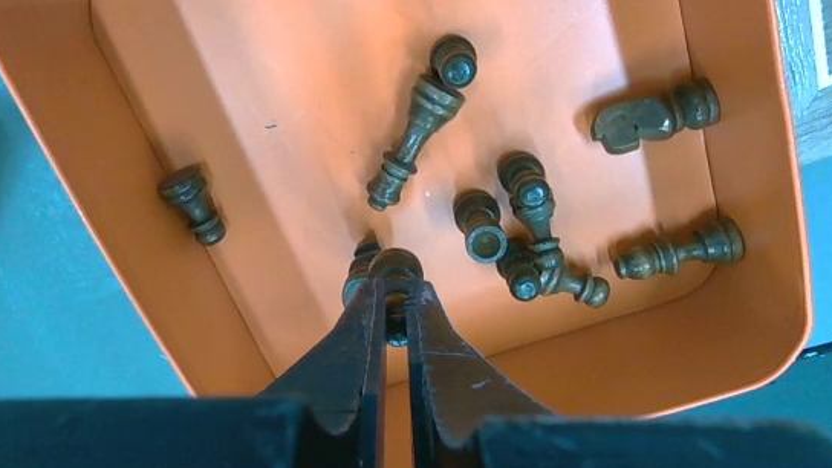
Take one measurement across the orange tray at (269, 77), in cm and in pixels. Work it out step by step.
Actual size ≈ 19.4 cm
Edge pixels: (37, 133), (791, 133)
Size in the image = 791 - 37 = 754 px
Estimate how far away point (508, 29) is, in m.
0.195
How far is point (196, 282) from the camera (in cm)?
21.0
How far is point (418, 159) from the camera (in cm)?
21.2
